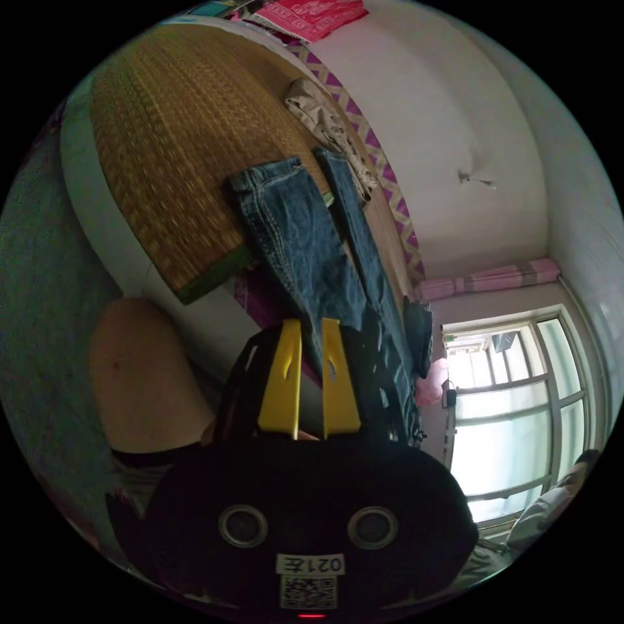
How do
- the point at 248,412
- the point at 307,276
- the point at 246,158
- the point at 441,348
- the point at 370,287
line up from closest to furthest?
the point at 248,412 < the point at 246,158 < the point at 307,276 < the point at 370,287 < the point at 441,348

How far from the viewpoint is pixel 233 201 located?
13.9 centimetres

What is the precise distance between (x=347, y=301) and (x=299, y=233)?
0.157 m

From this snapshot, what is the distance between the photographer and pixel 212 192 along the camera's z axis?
12.7 centimetres

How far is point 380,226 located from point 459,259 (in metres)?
1.624

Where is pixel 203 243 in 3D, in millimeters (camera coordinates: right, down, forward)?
(-98, -64, 136)

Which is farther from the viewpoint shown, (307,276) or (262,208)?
(307,276)

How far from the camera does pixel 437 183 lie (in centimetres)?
124.5

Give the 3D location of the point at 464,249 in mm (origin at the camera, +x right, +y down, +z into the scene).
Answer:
(1673, -764, 1580)

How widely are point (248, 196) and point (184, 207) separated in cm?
5.8

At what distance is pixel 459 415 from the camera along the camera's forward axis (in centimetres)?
117.8

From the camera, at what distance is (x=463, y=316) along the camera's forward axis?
1529 mm

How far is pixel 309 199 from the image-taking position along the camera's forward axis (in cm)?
23.4

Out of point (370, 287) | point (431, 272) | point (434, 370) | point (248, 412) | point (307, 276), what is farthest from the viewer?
point (431, 272)

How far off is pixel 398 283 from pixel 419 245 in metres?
1.259

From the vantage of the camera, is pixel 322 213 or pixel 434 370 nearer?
pixel 322 213

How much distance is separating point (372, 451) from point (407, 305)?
104.4 cm

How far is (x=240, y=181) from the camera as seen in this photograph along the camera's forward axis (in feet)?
0.416

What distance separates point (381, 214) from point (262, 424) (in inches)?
45.62

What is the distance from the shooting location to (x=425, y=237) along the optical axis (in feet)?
5.539

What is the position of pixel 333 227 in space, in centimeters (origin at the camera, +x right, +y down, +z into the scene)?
(3.3, -16.2, 30.9)

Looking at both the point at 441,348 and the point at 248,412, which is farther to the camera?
the point at 441,348

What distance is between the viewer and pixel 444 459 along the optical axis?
98.0 cm
